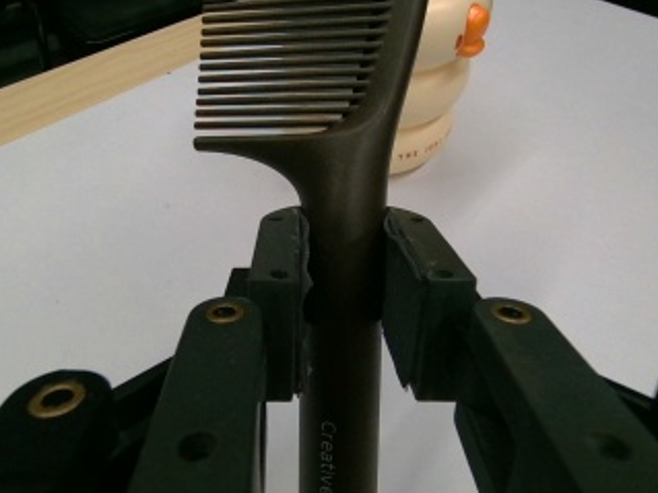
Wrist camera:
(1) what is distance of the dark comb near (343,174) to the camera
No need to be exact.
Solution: It's about 9 cm away.
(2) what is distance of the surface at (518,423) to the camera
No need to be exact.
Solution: It's about 6 cm away.
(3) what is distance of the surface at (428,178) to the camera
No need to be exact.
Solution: It's about 27 cm away.
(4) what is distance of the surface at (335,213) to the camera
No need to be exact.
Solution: It's about 10 cm away.
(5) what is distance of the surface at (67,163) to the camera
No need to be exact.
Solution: It's about 25 cm away.
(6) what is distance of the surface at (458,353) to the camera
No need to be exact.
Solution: It's about 8 cm away.
